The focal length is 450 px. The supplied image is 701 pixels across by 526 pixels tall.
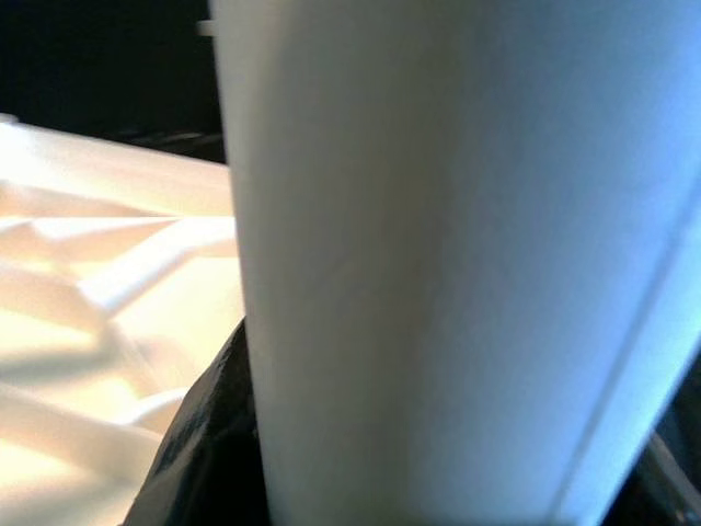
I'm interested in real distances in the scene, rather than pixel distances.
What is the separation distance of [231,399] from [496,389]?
0.038m

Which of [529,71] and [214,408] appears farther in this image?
[214,408]

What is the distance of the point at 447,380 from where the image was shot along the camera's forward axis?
0.182 ft

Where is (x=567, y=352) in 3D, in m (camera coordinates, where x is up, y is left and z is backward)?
(-0.012, -0.027, -0.054)

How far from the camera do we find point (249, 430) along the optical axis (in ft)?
0.210

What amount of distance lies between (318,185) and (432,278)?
17 millimetres

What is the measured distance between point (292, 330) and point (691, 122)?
5.1 cm

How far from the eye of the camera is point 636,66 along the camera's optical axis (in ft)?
0.141

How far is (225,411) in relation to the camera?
6.4cm

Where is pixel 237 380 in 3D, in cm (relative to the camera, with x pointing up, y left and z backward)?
(-1.9, 1.7, -6.7)

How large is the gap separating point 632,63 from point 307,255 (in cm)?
4.0

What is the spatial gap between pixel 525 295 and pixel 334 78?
0.032m

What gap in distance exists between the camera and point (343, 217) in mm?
51

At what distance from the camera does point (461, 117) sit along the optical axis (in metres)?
0.045

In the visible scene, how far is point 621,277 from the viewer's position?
51 millimetres

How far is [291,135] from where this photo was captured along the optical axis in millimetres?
50

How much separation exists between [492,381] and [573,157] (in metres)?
0.028

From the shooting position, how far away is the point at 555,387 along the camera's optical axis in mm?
56

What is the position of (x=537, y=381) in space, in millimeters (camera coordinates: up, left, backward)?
(-16, -24, -55)
